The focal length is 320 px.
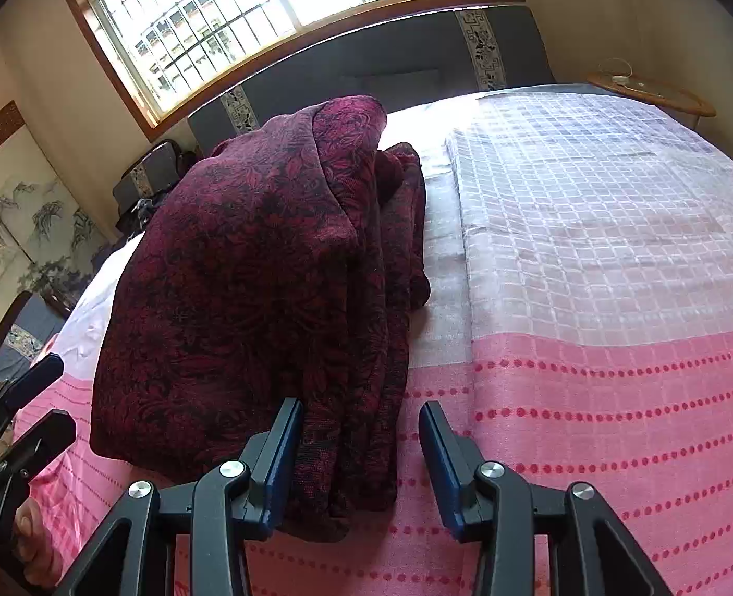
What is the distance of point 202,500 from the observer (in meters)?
0.058

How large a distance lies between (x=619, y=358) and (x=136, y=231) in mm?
1417

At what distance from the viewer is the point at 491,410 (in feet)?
0.396

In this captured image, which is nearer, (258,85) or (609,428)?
(609,428)

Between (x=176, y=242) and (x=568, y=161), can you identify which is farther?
(x=568, y=161)

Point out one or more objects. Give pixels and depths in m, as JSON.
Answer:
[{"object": "bed", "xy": [597, 264], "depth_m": 0.151}]

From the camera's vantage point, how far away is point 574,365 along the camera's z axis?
12.1cm

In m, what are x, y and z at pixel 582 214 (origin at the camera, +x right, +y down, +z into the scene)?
(0.149, -0.062, 0.182)

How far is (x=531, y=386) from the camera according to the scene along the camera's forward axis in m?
0.120

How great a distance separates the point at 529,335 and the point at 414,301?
2.63 inches

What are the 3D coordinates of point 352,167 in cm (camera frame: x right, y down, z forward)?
(-0.8, -7.3, 17.0)

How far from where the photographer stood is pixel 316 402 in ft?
0.384

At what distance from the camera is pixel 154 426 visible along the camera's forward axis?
124 millimetres

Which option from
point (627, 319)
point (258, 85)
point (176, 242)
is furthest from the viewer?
point (258, 85)

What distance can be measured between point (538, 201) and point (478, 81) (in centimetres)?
113.4

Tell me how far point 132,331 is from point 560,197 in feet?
0.998

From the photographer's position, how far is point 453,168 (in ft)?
0.907

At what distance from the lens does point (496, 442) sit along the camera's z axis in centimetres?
11.0
